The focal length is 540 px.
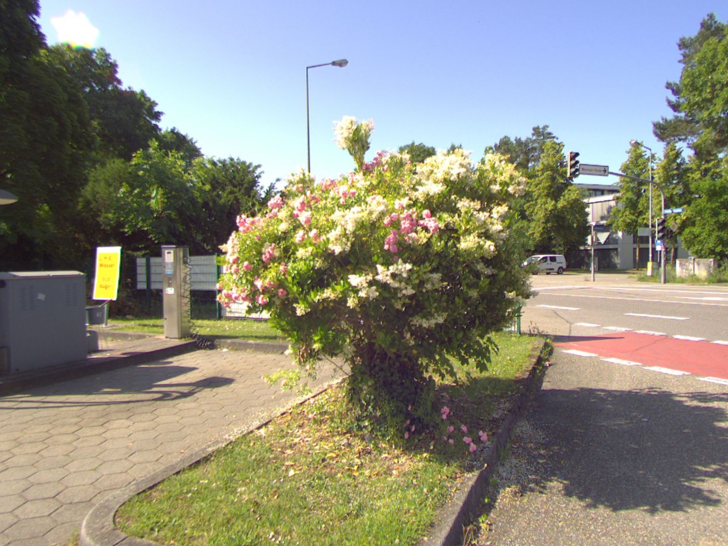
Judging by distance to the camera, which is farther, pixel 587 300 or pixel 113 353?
pixel 587 300

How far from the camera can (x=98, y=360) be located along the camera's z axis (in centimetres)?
670

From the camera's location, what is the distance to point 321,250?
3245 mm

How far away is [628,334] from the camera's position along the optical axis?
361 inches

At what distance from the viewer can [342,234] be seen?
327cm

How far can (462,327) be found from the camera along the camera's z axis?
3900 mm

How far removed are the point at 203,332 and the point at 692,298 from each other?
12.9 meters

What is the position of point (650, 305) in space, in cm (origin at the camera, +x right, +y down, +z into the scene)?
(702, 77, 1333)

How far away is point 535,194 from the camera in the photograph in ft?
192

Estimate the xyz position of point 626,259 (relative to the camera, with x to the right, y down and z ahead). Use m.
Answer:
(33.88, -1.63, 70.25)

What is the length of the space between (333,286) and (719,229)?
114ft

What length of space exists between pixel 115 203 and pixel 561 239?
157 feet

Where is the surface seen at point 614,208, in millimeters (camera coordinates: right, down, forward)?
(27821, -6905, 60351)

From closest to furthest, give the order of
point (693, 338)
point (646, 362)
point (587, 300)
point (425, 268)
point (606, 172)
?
point (425, 268) → point (646, 362) → point (693, 338) → point (587, 300) → point (606, 172)

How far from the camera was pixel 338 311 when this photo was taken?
145 inches

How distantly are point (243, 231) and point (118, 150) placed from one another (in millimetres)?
51037

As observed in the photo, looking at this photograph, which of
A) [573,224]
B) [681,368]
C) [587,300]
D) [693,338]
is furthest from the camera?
[573,224]

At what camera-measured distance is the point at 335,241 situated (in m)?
3.23

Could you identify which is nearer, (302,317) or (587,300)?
(302,317)

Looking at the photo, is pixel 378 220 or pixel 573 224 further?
pixel 573 224

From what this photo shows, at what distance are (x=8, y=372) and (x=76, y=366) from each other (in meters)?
0.72

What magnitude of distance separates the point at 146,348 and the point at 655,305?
1165 cm

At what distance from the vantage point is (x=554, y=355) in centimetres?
786
